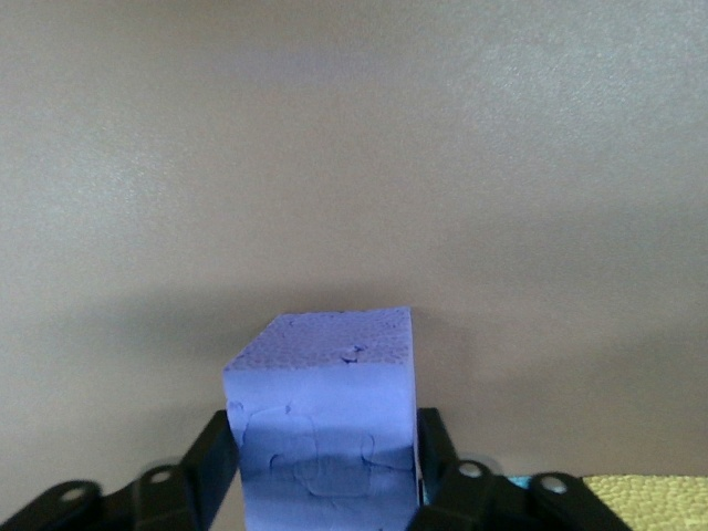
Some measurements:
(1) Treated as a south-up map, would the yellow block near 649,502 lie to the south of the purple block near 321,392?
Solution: no
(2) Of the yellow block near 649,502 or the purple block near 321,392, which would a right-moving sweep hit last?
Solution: the yellow block
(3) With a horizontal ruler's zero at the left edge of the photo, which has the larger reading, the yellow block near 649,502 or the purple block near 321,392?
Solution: the yellow block
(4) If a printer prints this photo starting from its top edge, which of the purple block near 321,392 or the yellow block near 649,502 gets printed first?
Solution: the purple block
